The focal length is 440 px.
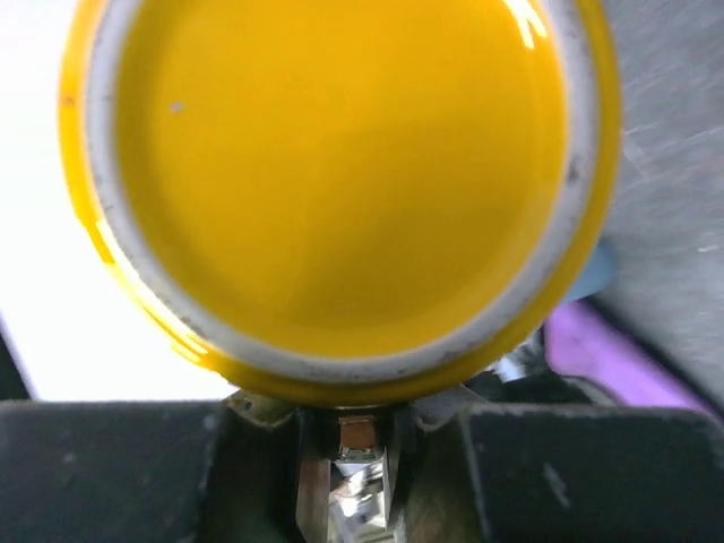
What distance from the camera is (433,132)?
0.076 metres

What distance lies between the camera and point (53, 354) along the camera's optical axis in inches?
33.05

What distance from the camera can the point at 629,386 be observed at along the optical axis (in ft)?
1.469

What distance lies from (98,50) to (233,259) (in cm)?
3.9

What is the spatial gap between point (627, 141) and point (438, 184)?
0.431 metres

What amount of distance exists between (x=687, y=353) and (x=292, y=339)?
1.471 ft

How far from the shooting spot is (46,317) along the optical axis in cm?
81.8

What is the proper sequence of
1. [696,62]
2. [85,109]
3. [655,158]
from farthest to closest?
[655,158] → [696,62] → [85,109]

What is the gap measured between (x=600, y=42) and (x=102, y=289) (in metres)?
0.909

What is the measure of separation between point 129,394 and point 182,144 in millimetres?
950

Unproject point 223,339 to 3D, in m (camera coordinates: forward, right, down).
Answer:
(0.071, -0.022, 0.011)

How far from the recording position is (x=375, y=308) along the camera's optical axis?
0.076 metres

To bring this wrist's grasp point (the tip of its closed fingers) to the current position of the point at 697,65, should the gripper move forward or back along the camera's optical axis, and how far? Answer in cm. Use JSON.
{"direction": "forward", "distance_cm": 18.2}

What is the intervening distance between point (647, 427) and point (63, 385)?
104.5cm

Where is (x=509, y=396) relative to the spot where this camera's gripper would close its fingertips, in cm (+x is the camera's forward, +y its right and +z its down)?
(45.9, 20.6, 15.4)

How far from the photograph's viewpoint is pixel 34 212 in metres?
0.764

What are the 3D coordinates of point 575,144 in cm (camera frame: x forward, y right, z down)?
(7.2, 3.5, -2.1)

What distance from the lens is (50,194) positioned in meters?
0.759

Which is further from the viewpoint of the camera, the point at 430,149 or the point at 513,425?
the point at 430,149

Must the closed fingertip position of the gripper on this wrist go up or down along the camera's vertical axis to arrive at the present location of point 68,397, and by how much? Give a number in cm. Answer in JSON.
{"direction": "down", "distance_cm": 23.0}

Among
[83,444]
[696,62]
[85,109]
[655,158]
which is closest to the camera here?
[83,444]

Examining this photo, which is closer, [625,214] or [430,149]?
[430,149]

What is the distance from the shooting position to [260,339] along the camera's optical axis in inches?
2.83

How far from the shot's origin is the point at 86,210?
0.231ft

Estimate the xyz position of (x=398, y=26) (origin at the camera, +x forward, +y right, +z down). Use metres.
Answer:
(0.075, 0.006, -0.042)

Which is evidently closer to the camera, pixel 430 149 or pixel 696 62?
pixel 430 149

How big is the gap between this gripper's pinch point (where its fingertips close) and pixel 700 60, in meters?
0.357
